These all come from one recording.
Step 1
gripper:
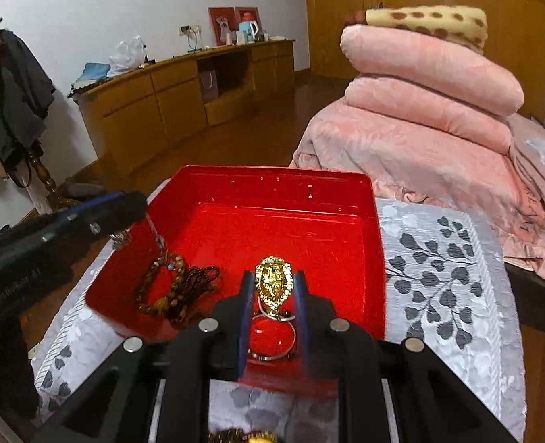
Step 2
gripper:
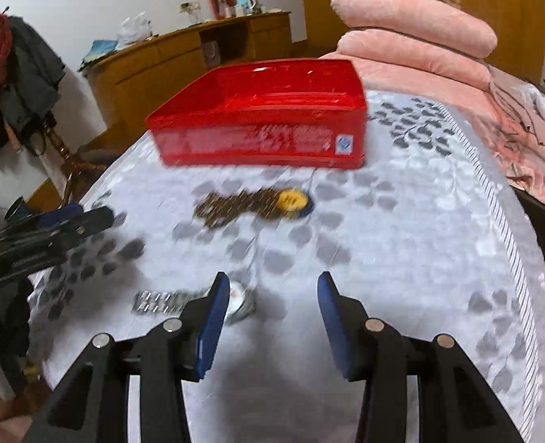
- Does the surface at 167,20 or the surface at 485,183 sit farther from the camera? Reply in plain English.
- Comparing how far the surface at 167,20 and the surface at 485,183 are from the camera, the farther is the surface at 167,20.
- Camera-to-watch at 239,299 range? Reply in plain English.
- Looking through the camera, the watch at 239,299 is about 15.4 cm away.
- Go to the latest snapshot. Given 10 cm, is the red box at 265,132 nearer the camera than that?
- No
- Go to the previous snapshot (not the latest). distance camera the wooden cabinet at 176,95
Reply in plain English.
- The image puts the wooden cabinet at 176,95 at a depth of 142.0 cm.
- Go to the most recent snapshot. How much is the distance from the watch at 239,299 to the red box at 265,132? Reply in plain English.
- distance from the watch at 239,299 to the red box at 265,132 is roughly 15.6 cm
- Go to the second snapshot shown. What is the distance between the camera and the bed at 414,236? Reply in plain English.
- The bed at 414,236 is at a depth of 17.6 cm.
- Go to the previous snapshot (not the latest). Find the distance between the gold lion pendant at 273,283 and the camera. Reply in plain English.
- The depth of the gold lion pendant at 273,283 is 11.6 cm.
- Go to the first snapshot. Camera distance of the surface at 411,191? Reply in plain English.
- The camera is separated from the surface at 411,191 by 60.1 cm.
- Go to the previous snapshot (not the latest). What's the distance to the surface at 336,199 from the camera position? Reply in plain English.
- By my estimate, the surface at 336,199 is 30.1 cm from the camera.
